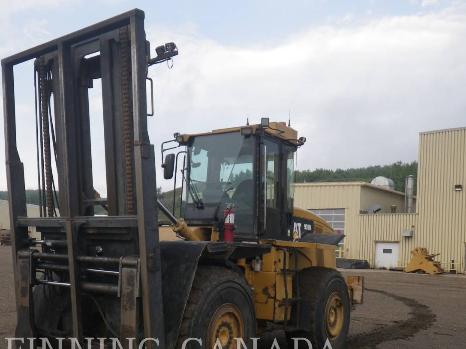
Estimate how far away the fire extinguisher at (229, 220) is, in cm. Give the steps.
Opposite edges: (229, 203), (228, 241)
Physical size ~ 41.5 cm
Size in pixels = sqrt((229 - 228)**2 + (241 - 203)**2) = 38 px
Focal length ~ 520 px
Distance = focal length * physical size / size in pixels = 520 * 41.5 / 38 = 567.9 cm
